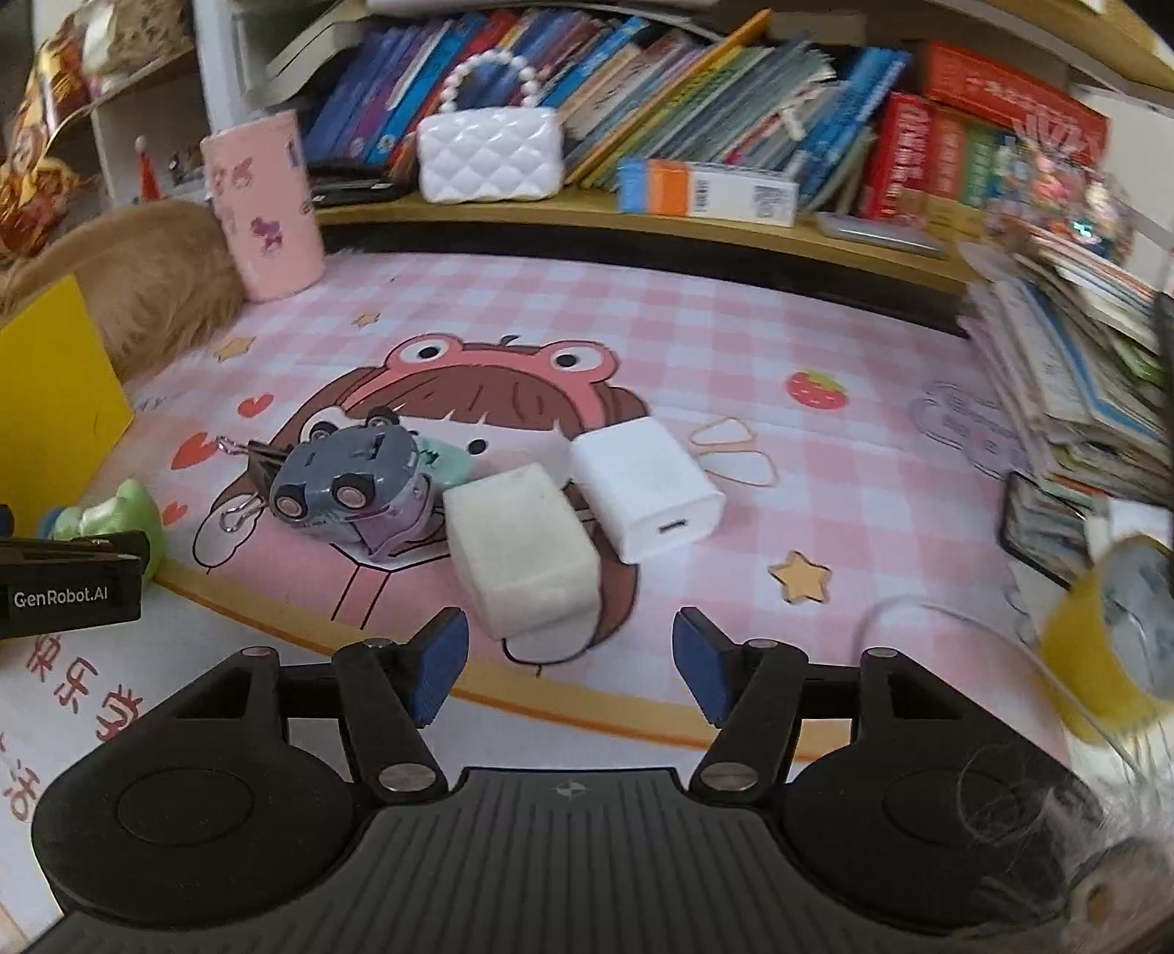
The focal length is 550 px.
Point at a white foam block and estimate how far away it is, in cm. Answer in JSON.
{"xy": [525, 547], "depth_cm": 17.9}
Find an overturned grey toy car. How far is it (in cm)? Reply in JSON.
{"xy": [345, 485], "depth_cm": 17.6}
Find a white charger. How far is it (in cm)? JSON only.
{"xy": [646, 485], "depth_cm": 20.3}
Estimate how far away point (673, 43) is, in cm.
34.9
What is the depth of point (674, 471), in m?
0.207
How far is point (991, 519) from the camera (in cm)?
21.5
